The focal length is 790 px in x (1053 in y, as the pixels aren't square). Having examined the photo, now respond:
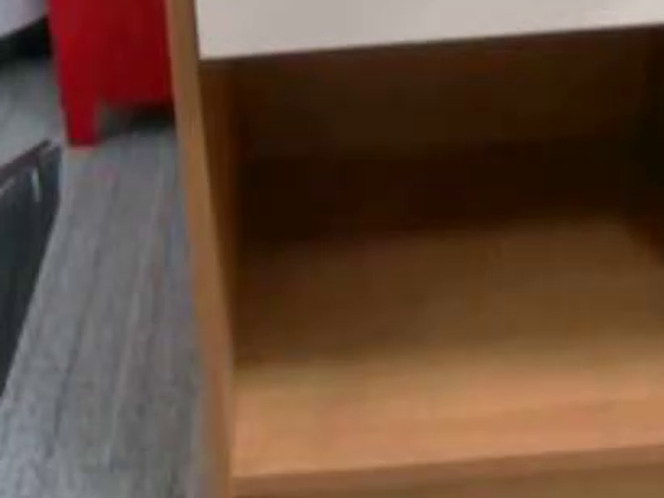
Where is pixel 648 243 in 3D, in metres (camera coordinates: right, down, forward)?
(0.246, -0.005, 0.626)

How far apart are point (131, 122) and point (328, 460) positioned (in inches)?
21.09

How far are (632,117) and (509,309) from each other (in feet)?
0.801

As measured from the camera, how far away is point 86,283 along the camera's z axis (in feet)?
2.358

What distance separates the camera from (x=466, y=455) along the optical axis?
48.6cm

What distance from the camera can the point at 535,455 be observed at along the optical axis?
1.592 ft

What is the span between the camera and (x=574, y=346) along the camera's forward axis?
21.52 inches

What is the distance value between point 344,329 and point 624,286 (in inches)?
8.17

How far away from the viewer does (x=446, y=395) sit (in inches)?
20.47

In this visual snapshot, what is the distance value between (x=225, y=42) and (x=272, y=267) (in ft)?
0.912

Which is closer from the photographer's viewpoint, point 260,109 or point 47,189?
point 47,189

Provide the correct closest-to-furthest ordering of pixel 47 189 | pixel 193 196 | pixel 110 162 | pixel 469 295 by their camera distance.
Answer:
pixel 47 189
pixel 193 196
pixel 469 295
pixel 110 162

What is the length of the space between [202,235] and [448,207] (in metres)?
0.306

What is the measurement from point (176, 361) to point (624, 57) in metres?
0.435

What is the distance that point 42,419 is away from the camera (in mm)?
608

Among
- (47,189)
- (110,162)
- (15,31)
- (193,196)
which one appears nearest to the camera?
(47,189)

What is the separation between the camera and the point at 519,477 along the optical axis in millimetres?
506

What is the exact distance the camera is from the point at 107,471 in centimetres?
57.5

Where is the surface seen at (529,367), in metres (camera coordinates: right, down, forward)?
(0.130, 0.057, 0.535)

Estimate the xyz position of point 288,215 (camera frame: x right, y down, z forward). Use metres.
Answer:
(-0.036, -0.022, 0.657)

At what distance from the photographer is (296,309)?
577mm

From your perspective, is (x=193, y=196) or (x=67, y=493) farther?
(x=67, y=493)

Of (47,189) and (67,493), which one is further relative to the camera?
(67,493)
